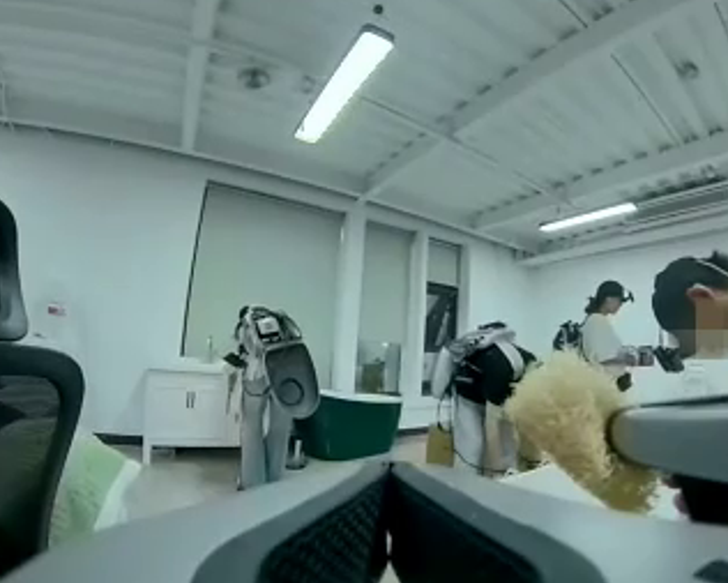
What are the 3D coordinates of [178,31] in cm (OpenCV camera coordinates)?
(-115.8, -160.0, 170.8)

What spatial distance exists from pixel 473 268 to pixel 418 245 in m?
0.868

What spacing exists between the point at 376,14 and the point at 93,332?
3075 mm

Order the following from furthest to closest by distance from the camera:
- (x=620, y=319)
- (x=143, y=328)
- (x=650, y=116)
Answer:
(x=620, y=319)
(x=143, y=328)
(x=650, y=116)

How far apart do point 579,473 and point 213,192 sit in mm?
3575

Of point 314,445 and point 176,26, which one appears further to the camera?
point 314,445

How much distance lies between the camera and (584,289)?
4.165 meters

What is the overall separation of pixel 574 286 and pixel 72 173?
581.6 cm

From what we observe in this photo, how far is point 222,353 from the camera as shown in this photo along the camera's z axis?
122.48 inches

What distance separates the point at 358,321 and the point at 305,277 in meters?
0.746

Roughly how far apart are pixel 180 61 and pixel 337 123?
4.222 feet

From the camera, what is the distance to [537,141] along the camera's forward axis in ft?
8.642

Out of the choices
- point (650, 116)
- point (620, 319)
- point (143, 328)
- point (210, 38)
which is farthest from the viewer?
point (620, 319)

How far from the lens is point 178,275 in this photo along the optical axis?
2918mm

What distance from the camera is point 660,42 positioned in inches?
53.91

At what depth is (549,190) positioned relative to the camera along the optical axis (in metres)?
3.212

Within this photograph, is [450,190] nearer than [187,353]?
No

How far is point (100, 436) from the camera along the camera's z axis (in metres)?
2.375

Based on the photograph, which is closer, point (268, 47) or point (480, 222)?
point (268, 47)

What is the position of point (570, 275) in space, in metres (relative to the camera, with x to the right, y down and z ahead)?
(2.882, -0.232, 4.375)

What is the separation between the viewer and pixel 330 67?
208.9 cm

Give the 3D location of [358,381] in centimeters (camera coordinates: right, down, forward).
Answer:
(-7.0, 101.3, 381.9)

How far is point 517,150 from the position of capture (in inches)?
111.00
